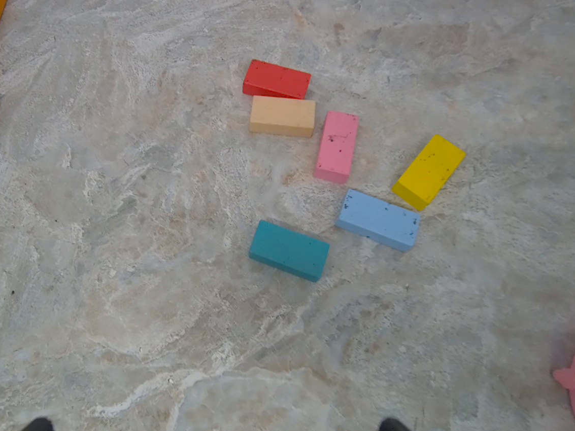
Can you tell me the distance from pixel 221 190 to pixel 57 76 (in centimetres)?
21.9

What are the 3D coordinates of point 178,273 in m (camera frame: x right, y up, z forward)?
(-0.093, -0.046, 0.274)

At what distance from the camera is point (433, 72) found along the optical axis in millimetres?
396

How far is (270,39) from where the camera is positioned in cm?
39.0

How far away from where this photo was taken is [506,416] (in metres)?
0.273

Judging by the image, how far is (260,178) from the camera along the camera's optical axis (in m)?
0.321

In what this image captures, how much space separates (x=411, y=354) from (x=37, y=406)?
289 mm

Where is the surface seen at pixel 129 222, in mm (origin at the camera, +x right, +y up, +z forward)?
(-142, -6, 285)

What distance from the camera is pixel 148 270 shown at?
0.889 ft

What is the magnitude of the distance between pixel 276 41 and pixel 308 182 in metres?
0.163

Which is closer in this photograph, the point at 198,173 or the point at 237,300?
the point at 237,300

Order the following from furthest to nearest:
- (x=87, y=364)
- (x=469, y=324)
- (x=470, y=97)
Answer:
1. (x=470, y=97)
2. (x=469, y=324)
3. (x=87, y=364)

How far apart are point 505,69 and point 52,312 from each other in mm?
484

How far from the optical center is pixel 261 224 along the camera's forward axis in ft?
0.946

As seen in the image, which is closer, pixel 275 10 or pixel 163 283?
pixel 163 283

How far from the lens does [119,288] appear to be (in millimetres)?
261

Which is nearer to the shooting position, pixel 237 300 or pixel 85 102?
pixel 237 300

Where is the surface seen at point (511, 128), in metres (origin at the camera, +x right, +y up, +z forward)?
(0.204, 0.074, 0.378)

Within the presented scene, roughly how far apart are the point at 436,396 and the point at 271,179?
8.14 inches

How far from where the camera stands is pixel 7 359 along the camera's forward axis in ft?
0.740

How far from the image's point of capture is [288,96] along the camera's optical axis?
1.137 ft

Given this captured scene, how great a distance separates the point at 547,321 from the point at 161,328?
0.302 meters

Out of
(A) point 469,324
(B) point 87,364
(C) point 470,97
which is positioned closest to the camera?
(B) point 87,364
